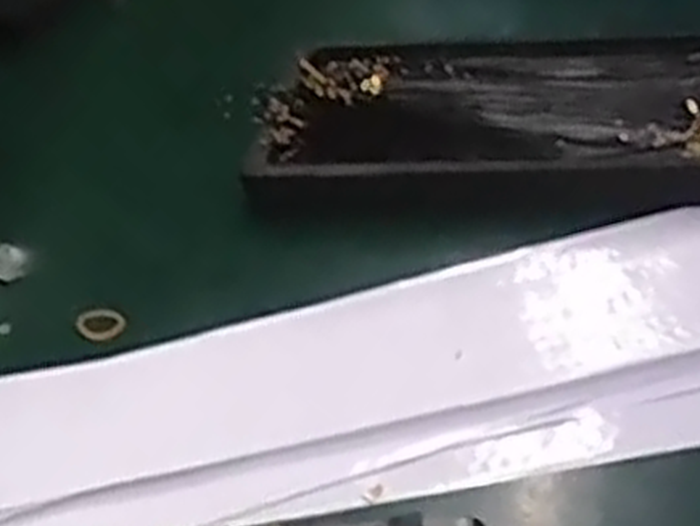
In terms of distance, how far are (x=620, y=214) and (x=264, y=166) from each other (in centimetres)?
15.9

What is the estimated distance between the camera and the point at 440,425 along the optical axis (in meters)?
0.407

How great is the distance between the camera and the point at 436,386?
42.7cm

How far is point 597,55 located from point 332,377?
0.883ft

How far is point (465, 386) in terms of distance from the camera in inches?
16.59

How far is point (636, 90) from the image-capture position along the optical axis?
58.4cm

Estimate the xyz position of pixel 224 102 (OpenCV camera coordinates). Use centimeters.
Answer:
(-6.1, -7.9, 59.3)

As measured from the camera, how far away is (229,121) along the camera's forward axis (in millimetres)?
580

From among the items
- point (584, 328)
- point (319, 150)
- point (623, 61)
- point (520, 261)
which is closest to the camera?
point (584, 328)

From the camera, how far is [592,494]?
37.6 cm

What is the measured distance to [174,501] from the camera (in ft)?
1.297

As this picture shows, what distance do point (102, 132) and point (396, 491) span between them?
0.345m

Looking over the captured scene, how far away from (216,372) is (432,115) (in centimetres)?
18.7

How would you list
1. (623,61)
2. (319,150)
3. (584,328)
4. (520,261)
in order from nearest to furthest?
(584,328) → (520,261) → (319,150) → (623,61)

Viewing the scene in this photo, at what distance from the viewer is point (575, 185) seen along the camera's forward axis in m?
0.513

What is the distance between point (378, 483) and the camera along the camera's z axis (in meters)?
0.390

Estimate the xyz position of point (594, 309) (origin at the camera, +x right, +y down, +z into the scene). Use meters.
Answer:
(0.091, 0.017, 0.442)

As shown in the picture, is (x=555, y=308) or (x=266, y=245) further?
(x=266, y=245)

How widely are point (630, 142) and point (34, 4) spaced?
0.412m

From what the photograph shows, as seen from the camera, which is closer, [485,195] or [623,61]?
[485,195]

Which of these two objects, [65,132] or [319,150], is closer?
[319,150]

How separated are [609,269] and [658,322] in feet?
0.127

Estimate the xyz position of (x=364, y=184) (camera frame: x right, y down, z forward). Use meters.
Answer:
(0.007, -0.035, 0.530)
